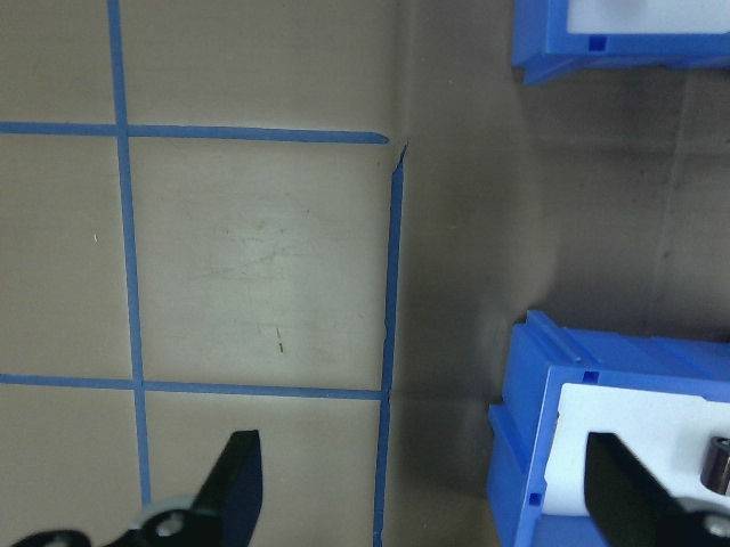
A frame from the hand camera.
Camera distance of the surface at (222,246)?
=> ~475mm.
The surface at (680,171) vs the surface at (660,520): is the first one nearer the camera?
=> No.
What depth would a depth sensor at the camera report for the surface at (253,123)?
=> ~450mm.
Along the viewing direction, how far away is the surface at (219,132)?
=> ~452mm.
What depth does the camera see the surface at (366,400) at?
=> ~505mm.
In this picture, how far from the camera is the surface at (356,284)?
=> ~479mm.
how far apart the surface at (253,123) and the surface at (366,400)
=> ~273mm.
